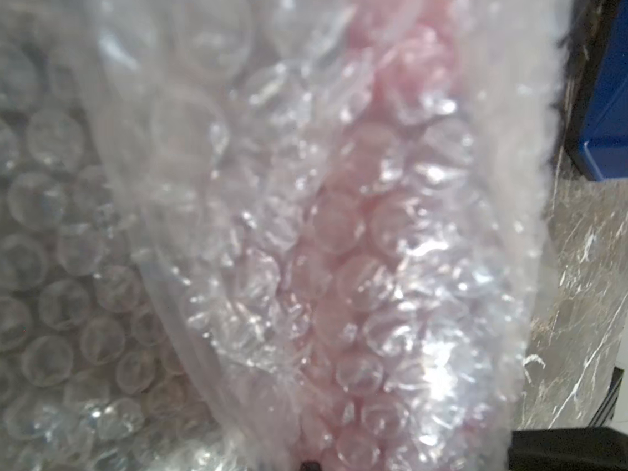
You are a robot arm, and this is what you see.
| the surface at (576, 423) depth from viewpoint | 16.7 inches. |
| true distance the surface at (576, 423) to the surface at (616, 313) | 4.9 inches. |
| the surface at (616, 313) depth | 17.4 inches. |
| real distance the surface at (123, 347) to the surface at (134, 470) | 1.3 inches. |
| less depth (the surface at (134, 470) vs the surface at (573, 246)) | The surface at (134, 470). |
